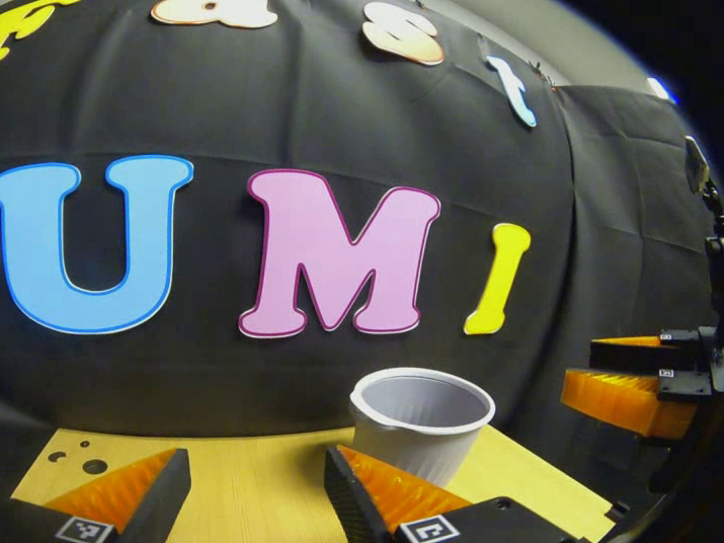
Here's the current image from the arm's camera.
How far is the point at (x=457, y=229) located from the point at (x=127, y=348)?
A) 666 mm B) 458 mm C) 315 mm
A
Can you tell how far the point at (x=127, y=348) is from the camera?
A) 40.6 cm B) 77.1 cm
A
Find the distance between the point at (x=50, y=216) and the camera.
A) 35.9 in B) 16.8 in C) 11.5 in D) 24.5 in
C
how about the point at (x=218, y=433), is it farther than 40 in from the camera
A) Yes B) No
B
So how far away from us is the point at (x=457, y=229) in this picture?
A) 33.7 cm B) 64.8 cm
B
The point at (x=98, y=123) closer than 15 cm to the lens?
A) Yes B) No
B
